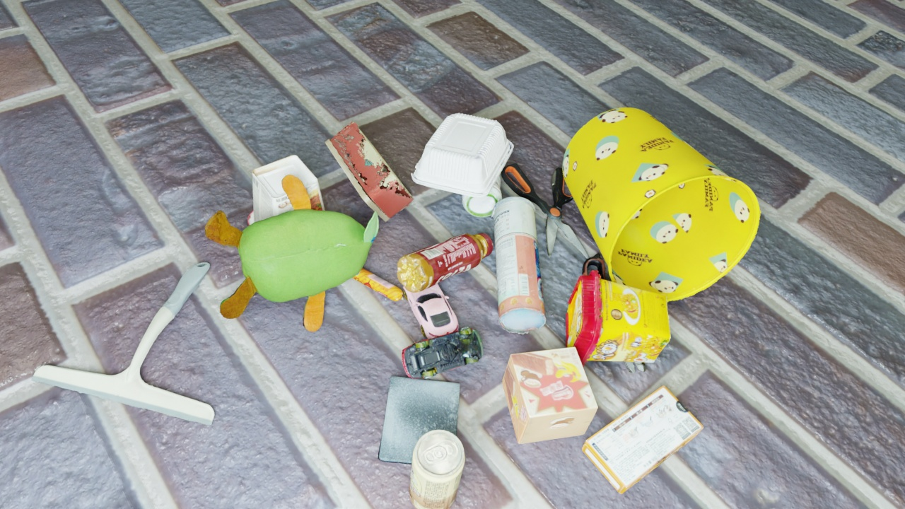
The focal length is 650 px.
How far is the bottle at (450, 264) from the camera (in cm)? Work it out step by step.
Edges: (397, 279), (493, 243)
True size ≈ 15.5 cm
Size in the image = √((493 - 397)² + (279 - 243)²) = 103 px
Depth = focal length × true size / size in the image = 650 × 15.5 / 103 = 97.8 cm
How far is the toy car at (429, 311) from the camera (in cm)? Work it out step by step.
Edges: (424, 289), (444, 335)
True size ≈ 7.4 cm
Size in the image = √((444 - 424)² + (335 - 289)²) = 50 px
Depth = focal length × true size / size in the image = 650 × 7.4 / 50 = 96.2 cm
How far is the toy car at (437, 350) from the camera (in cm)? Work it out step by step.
Edges: (403, 366), (481, 340)
True size ≈ 11.3 cm
Size in the image = √((481 - 403)² + (366 - 340)²) = 82 px
Depth = focal length × true size / size in the image = 650 × 11.3 / 82 = 89.6 cm
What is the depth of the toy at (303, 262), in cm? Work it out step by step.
Edges: (205, 233), (377, 233)
True size ≈ 24.5 cm
Size in the image = 377 - 205 = 172 px
Depth = focal length × true size / size in the image = 650 × 24.5 / 172 = 92.6 cm
